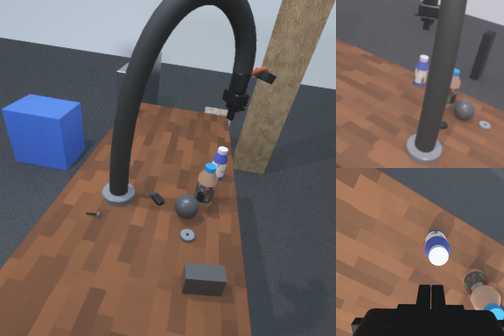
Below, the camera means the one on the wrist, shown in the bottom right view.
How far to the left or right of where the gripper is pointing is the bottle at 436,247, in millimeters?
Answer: Close to 8 mm right.
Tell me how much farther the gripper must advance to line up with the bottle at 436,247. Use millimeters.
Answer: That'd be 95 mm.
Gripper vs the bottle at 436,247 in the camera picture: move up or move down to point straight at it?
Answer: Move up in the image.
